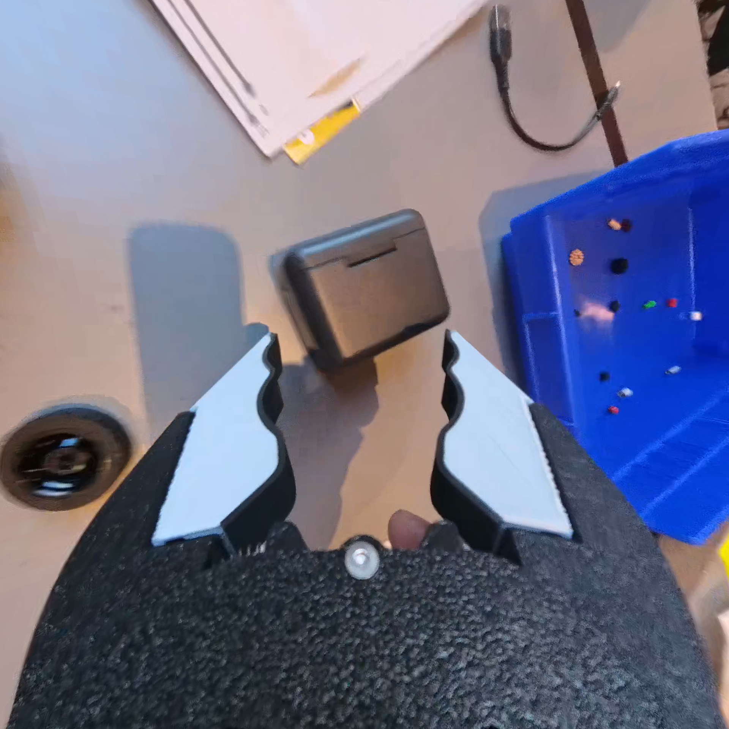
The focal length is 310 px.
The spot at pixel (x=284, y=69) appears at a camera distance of 16 cm.
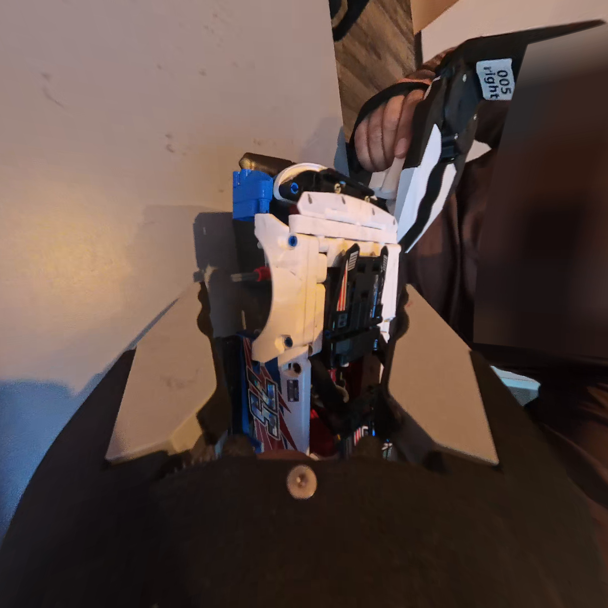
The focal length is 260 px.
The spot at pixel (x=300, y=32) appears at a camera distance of 27 cm.
